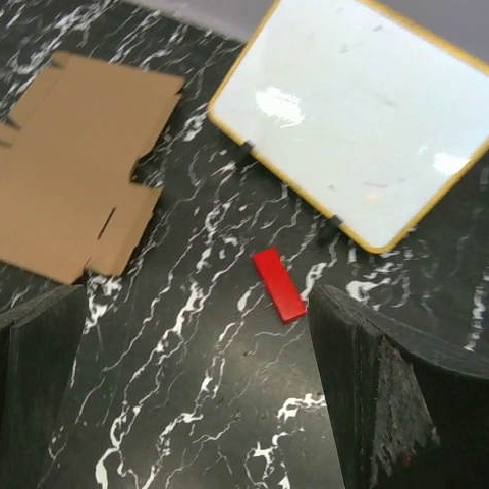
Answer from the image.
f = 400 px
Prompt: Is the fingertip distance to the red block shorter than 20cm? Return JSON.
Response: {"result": false}

